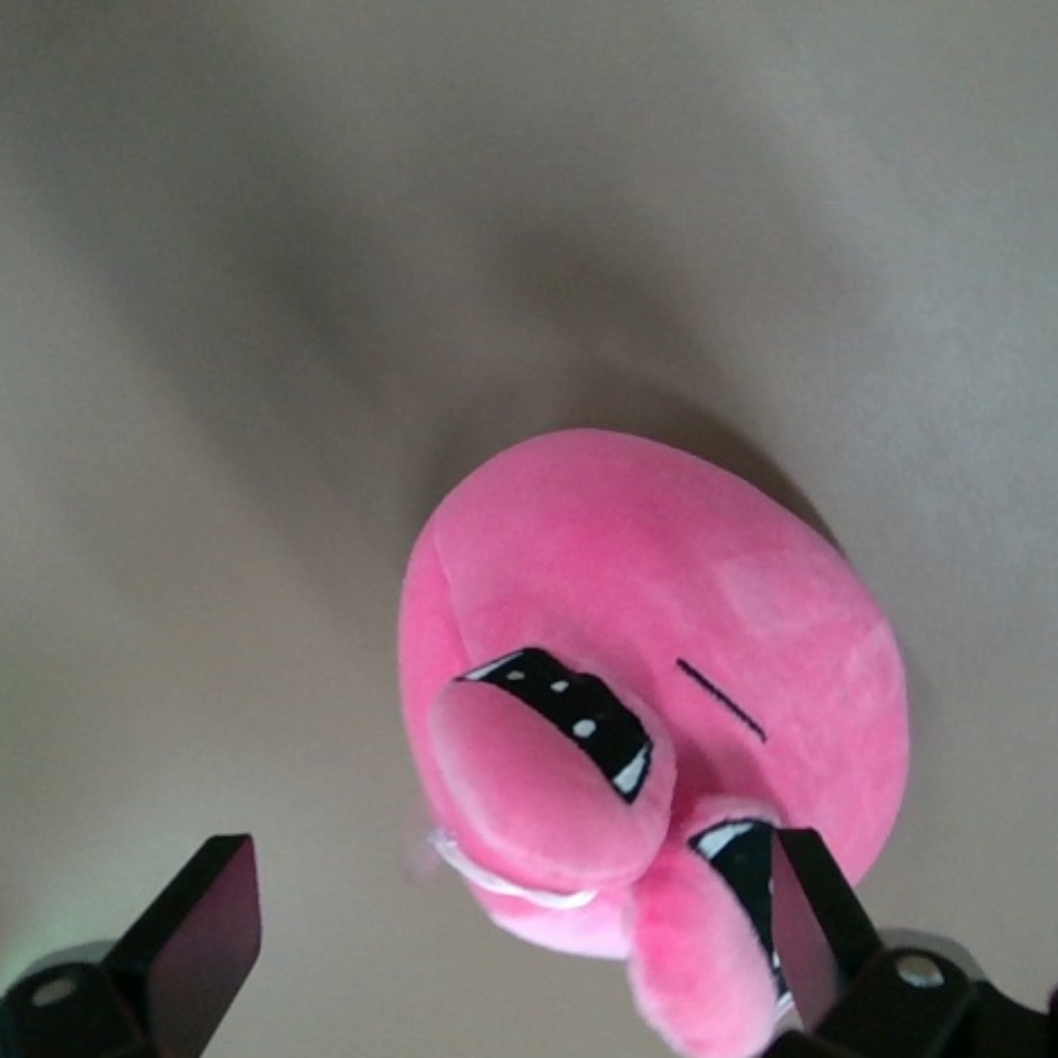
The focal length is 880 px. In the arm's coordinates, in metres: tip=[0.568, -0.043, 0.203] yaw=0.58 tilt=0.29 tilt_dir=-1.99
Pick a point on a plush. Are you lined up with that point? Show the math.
Plush: at (651, 671)
Going straight down, the gripper lands at: (550, 776)
Offset right in the image ≈ 0.012 m
Offset up in the image ≈ 0.000 m
Image right, in the arm's axes = (cos(yaw), sin(yaw)) = (cos(0.58), sin(0.58)) = (0.836, 0.548)
Image up, in the arm's axes = (-sin(yaw), cos(yaw)) = (-0.548, 0.836)
Move = offset right * image right + offset up * image up = 0.012 * (0.836, 0.548) + 0.000 * (-0.548, 0.836) = (0.010, 0.007) m
New position = tip + move = (0.568, -0.043) + (0.010, 0.007) = (0.578, -0.036) m
Length of the move = sqrt(0.010^2 + 0.007^2) = 0.012 m
Lined up (within 0.02 m)? 0.012 < 0.02, so yes
